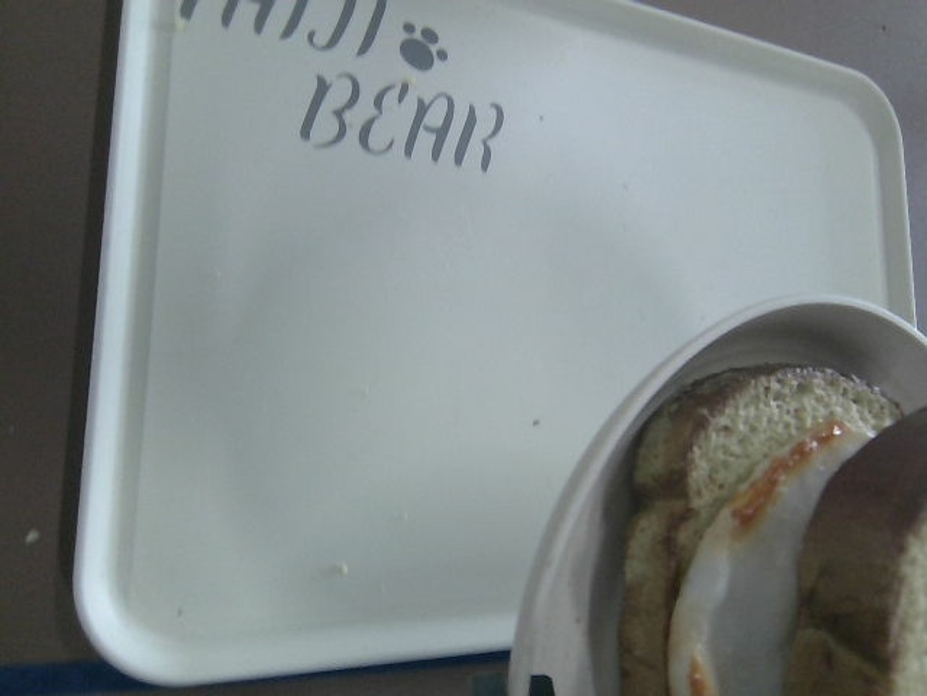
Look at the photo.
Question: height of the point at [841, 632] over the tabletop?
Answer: about 0.145 metres

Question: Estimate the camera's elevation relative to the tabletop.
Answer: about 0.249 metres

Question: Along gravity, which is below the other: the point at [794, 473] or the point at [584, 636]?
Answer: the point at [584, 636]

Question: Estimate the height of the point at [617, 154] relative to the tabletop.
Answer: about 0.000 metres

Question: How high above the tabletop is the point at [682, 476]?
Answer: about 0.117 metres

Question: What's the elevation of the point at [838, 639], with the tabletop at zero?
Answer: about 0.145 metres

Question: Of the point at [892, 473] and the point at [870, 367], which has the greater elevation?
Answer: the point at [892, 473]

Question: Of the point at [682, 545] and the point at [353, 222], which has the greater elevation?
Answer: the point at [682, 545]

